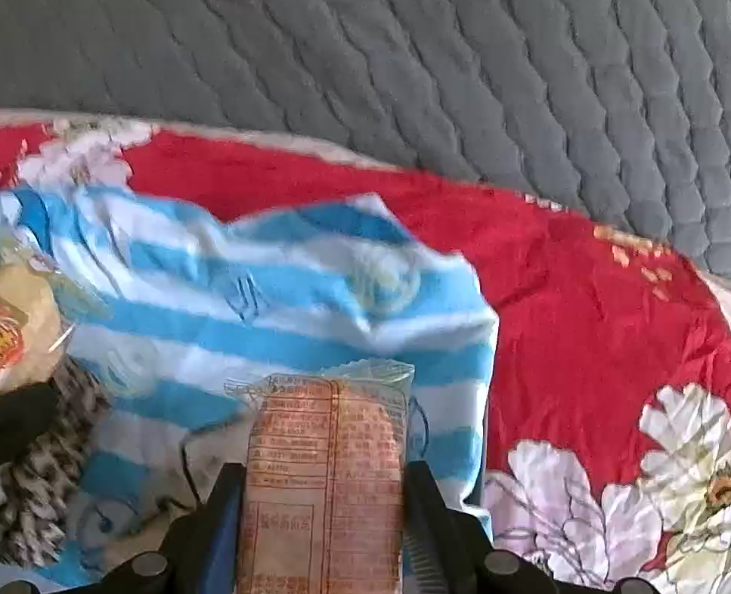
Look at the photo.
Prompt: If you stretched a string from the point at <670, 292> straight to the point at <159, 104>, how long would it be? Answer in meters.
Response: 0.50 meters

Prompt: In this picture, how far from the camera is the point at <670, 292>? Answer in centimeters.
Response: Its depth is about 32 centimeters.

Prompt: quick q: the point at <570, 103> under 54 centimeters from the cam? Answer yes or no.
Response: Yes

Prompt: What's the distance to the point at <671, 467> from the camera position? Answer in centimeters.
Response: Roughly 22 centimeters.

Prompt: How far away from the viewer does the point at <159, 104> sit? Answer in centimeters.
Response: Maybe 41 centimeters.

